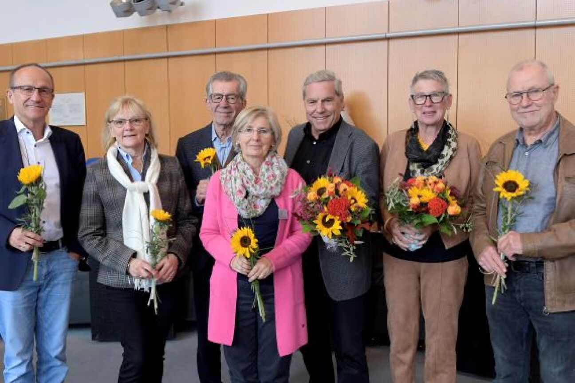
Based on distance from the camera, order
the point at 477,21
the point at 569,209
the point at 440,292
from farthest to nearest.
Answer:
the point at 477,21
the point at 440,292
the point at 569,209

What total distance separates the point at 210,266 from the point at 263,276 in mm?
724

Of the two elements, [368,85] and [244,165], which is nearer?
[244,165]

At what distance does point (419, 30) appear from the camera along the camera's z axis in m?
4.98

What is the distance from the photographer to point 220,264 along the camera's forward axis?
2.35 m

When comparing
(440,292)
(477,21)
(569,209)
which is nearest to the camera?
(569,209)

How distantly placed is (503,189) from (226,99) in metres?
1.52

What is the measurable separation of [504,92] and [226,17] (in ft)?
10.3

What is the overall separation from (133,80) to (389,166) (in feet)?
15.6

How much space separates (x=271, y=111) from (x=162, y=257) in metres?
0.86

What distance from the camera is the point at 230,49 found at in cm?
588

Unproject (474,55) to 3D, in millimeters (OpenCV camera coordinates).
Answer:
(1754, -1272, 4805)

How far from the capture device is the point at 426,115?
2.52 m

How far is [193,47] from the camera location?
611 cm

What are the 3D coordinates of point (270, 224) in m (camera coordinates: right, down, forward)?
(-0.08, 0.15, 2.35)

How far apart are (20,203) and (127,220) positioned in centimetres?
46

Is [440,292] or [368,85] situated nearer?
[440,292]

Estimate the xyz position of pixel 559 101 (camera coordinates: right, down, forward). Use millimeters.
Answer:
(2406, -798, 4539)

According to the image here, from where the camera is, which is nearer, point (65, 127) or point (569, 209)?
point (569, 209)

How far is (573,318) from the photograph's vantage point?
6.97 feet

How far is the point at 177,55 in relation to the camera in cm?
619

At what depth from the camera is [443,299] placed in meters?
2.54

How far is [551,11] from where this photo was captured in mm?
4480
